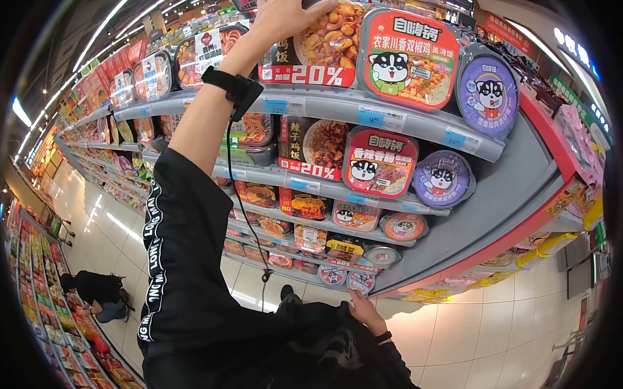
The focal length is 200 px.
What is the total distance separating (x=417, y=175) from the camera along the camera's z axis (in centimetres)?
42.9

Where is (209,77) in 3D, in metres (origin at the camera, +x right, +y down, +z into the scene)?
(-0.131, -0.152, 0.206)

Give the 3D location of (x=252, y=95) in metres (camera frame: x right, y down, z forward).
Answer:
(-0.089, -0.150, 0.272)

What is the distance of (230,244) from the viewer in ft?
4.853

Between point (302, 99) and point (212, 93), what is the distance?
161mm

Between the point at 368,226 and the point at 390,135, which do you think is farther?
the point at 368,226

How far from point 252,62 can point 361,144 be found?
0.904 feet

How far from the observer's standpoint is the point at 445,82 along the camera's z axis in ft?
0.745

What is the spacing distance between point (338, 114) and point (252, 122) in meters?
0.222

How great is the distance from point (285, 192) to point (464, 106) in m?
0.585

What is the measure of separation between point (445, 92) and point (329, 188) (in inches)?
14.05

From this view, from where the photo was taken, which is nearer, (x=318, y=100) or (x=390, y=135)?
(x=318, y=100)

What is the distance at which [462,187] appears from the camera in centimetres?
39.0

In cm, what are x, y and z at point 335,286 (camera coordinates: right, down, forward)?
(16.4, 61.7, 125.9)

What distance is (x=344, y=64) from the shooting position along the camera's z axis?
0.276m

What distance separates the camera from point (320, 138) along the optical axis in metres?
0.450

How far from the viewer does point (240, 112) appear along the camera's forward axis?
27.3cm

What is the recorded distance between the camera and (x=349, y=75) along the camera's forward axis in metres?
0.289

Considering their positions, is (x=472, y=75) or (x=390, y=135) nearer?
(x=472, y=75)

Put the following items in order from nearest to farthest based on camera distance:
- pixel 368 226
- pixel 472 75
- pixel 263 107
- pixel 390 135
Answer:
1. pixel 472 75
2. pixel 263 107
3. pixel 390 135
4. pixel 368 226

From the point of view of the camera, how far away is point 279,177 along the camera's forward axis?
543 millimetres

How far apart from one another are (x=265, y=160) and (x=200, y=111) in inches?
14.22

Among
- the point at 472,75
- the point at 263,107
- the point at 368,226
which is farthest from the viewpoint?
the point at 368,226
